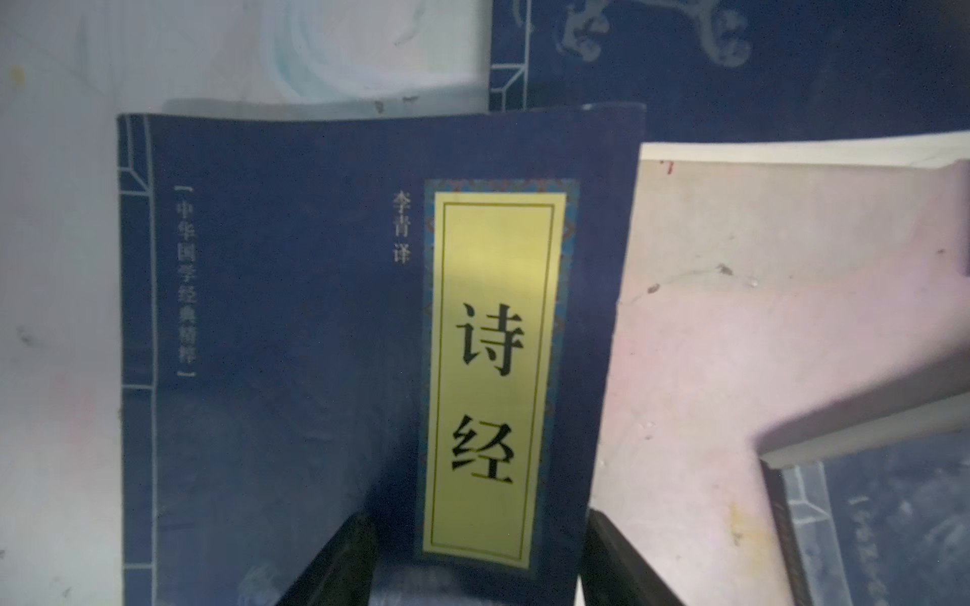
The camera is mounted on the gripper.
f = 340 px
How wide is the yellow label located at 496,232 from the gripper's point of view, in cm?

Approximately 2.9 centimetres.

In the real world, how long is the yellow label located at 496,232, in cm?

Approximately 8.6 centimetres.

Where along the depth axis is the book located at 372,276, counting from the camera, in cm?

Approximately 8.6 centimetres.

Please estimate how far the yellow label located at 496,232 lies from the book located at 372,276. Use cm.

Approximately 3.3 centimetres.

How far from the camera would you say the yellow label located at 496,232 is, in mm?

Approximately 79 millimetres.

